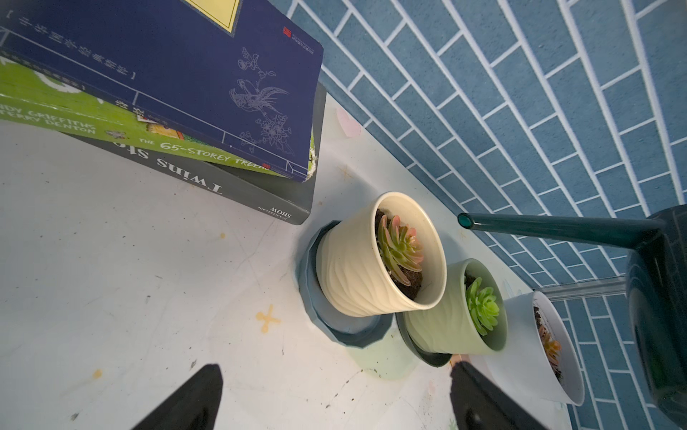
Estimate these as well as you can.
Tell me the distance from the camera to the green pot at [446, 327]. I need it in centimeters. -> Roughly 27.0 cm.
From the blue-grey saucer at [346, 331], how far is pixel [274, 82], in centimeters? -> Looks like 23.4 cm.
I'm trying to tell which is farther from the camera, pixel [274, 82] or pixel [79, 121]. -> I'd go with pixel [274, 82].
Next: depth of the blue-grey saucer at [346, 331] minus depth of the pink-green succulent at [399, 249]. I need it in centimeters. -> My estimate is 3.7 cm.
